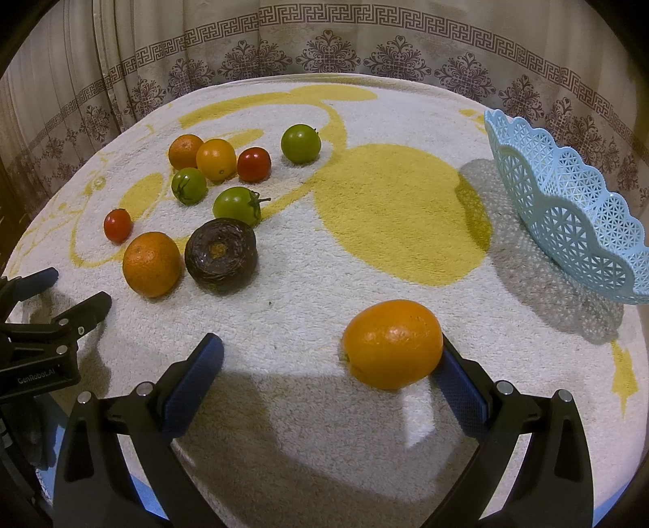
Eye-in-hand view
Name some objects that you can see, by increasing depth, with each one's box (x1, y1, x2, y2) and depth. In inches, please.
orange tomato: [343, 300, 443, 390]; 3.3 in
green tomato: [213, 186, 271, 227]; 5.6 in
red cherry tomato: [103, 209, 133, 244]; 5.7 in
green tomato: [172, 167, 207, 205]; 6.4 in
white yellow tablecloth: [7, 75, 649, 528]; 6.9 in
orange tomato: [196, 138, 237, 184]; 6.9 in
red cherry tomato: [237, 147, 271, 183]; 6.9 in
green tomato: [281, 124, 321, 164]; 7.3 in

